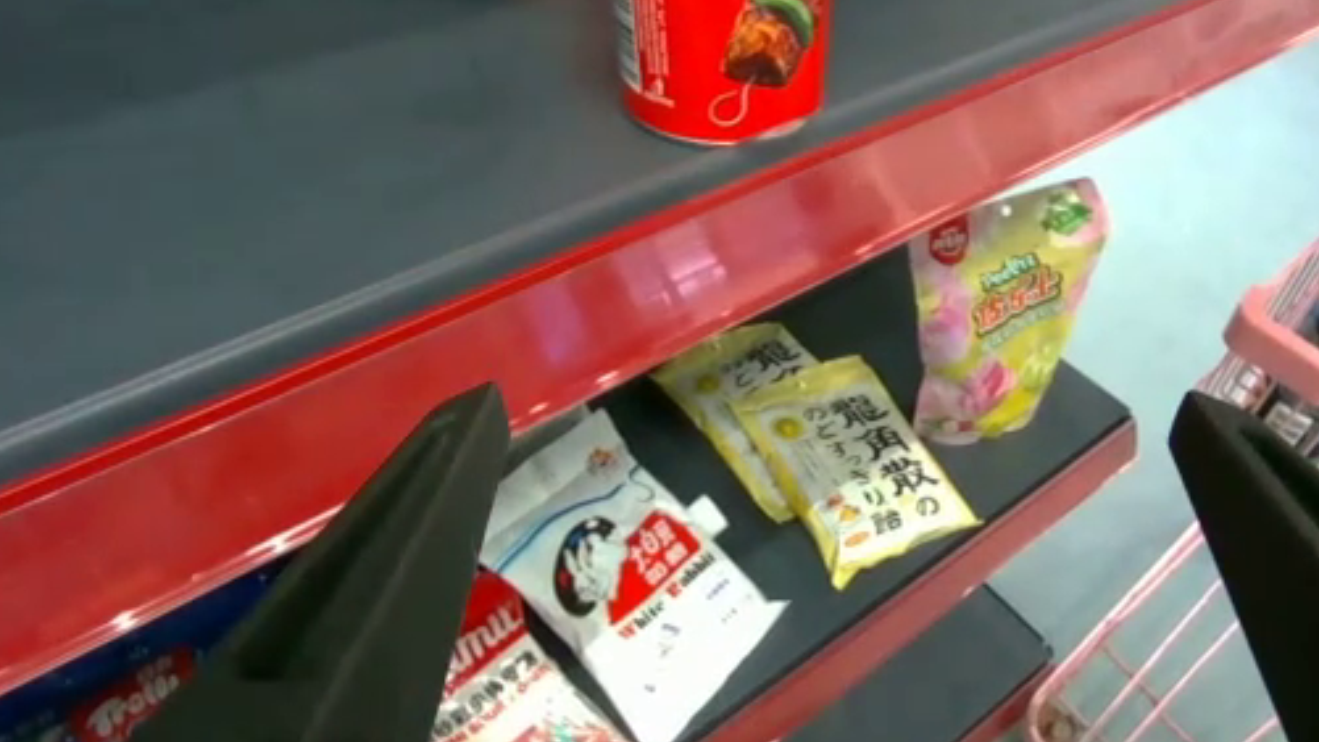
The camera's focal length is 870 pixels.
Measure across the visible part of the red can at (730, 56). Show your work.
Real size: about 6.2 cm
Endpoints: (620, 56), (825, 56)
Size in pixels = 825 - 620 = 205 px
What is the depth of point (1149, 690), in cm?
111.8
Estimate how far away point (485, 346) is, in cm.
22.9
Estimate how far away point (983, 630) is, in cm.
106.9
